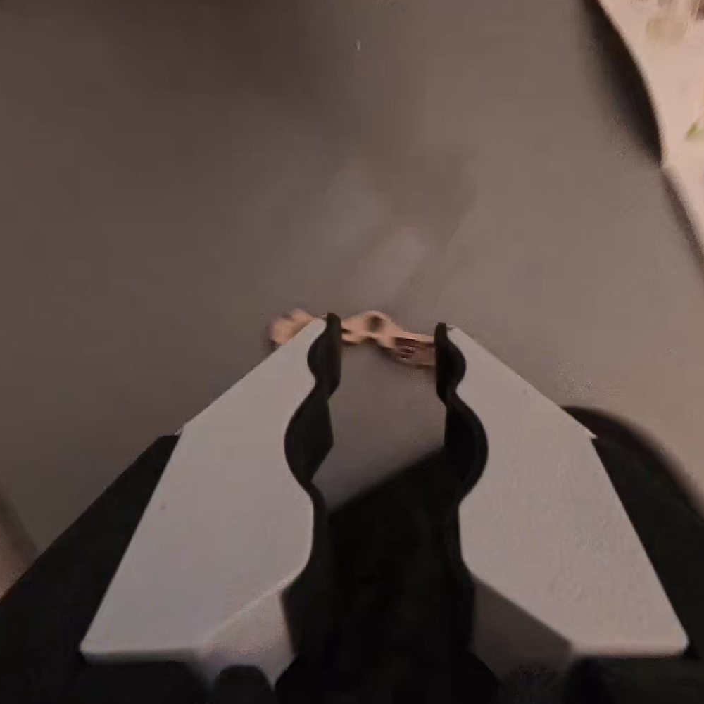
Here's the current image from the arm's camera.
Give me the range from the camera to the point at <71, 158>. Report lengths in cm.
27.1
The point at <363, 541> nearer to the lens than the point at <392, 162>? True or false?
True
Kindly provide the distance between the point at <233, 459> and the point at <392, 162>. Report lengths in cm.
18.5
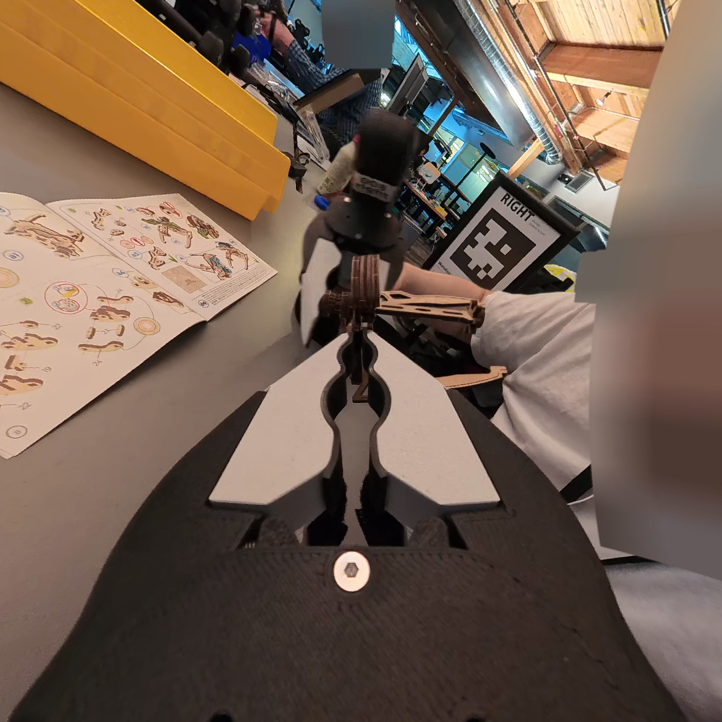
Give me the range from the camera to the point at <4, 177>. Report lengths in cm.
22.4
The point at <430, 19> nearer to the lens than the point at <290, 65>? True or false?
False
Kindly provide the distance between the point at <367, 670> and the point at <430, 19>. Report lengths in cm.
716.6
